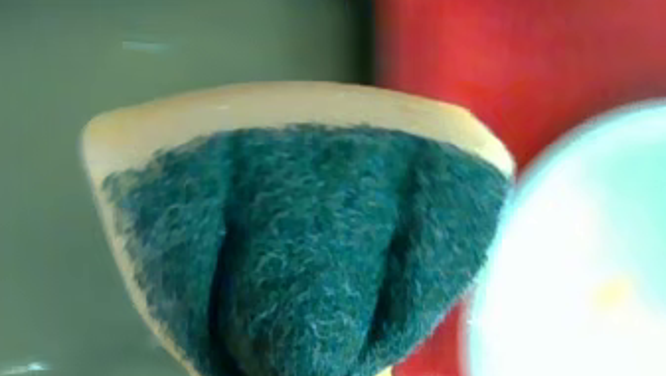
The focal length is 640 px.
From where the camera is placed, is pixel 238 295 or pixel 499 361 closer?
pixel 238 295

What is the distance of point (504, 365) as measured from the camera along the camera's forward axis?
280mm

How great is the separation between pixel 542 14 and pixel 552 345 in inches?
5.67

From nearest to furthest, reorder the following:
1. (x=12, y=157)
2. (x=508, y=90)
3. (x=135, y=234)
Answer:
1. (x=135, y=234)
2. (x=12, y=157)
3. (x=508, y=90)

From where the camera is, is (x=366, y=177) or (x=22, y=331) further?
(x=22, y=331)

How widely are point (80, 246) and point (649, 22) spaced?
0.857 feet

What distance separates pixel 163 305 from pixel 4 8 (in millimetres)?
209

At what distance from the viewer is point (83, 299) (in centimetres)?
25.4

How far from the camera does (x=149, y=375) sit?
0.260 meters

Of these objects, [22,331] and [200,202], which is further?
[22,331]

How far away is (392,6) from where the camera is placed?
0.265 meters

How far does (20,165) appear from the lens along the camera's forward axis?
0.246 meters

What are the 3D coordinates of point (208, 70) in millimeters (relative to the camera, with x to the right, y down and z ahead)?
(-50, -47, 256)

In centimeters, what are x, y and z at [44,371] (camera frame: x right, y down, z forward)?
(-11.6, 7.3, 25.3)

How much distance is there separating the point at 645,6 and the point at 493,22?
0.072 m

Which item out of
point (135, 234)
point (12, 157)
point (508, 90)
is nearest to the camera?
point (135, 234)

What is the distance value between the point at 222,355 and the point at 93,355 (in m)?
0.197

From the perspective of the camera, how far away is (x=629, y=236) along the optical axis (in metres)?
0.290

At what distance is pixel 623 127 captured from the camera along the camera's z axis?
282 mm

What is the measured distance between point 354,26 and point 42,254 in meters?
0.155

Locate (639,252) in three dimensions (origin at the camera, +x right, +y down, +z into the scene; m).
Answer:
(0.137, 0.029, 0.291)

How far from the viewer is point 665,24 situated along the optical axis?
0.944ft

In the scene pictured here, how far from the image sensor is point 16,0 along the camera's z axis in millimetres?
242
